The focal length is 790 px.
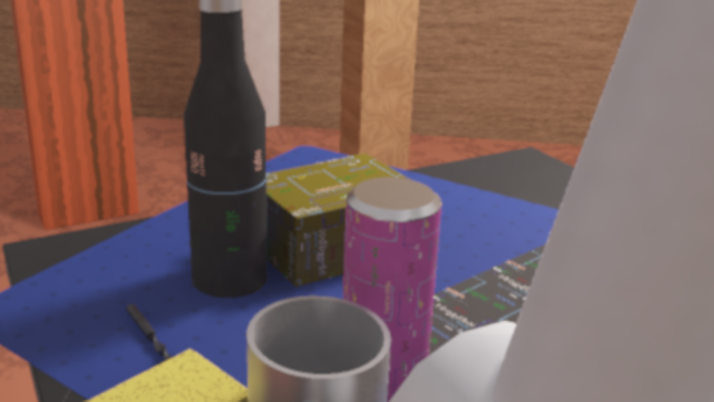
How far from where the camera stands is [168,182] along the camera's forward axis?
250.5 centimetres

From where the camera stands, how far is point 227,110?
53.9cm

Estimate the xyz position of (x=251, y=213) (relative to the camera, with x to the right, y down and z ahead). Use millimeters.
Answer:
(-78, 9, 577)

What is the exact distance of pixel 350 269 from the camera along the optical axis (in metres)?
0.463

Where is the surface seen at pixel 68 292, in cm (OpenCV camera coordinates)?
(-22.3, 7.1, 59.1)

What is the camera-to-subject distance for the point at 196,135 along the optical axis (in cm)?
54.7

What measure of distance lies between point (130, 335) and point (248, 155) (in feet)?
0.498

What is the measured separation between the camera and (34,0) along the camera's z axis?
191.1cm

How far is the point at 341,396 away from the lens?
0.378m

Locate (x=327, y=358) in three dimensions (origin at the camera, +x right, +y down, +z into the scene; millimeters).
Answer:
(-17, 88, 449)

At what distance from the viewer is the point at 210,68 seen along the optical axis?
0.537 meters

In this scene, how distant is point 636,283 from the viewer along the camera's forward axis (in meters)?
0.221

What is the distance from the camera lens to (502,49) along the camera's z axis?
2.826 m
